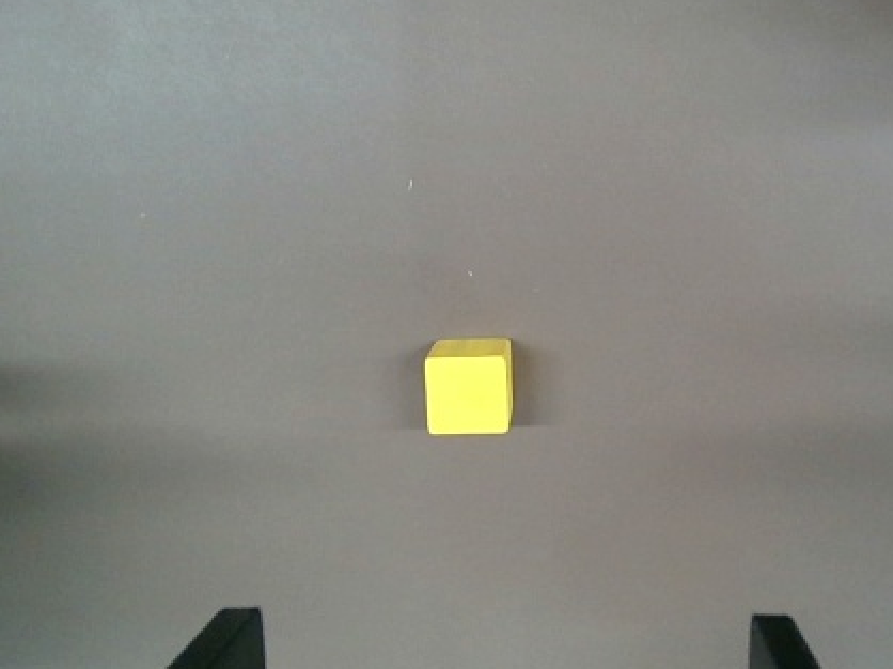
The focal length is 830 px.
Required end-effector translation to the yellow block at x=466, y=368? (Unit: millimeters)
left 48 mm, up 0 mm and forward 338 mm
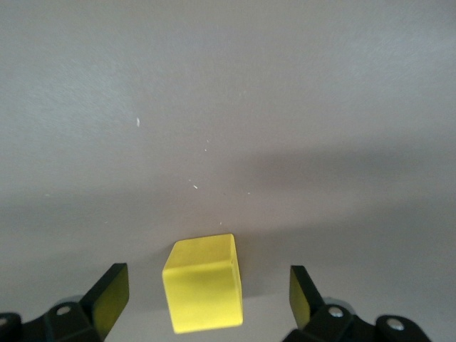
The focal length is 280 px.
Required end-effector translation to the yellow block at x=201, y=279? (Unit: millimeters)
left 7 mm, down 13 mm and forward 17 mm
